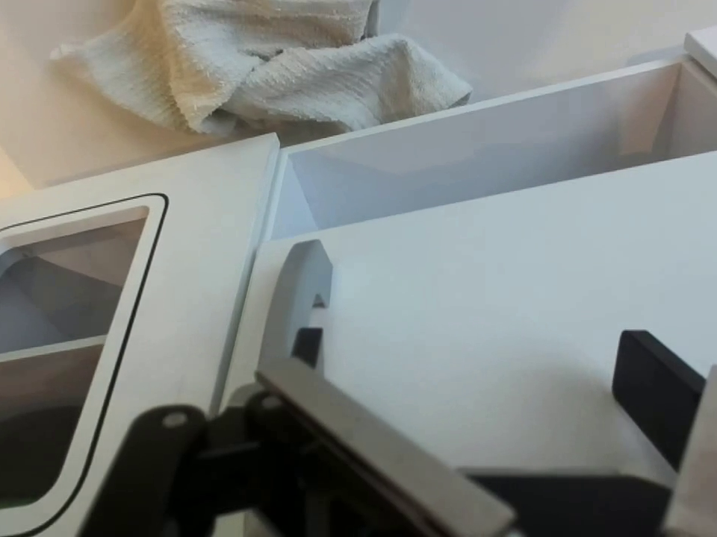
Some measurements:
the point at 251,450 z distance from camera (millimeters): 106
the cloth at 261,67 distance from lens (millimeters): 332
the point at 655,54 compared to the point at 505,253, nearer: point at 505,253
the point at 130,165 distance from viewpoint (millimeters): 435
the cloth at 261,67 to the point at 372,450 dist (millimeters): 294
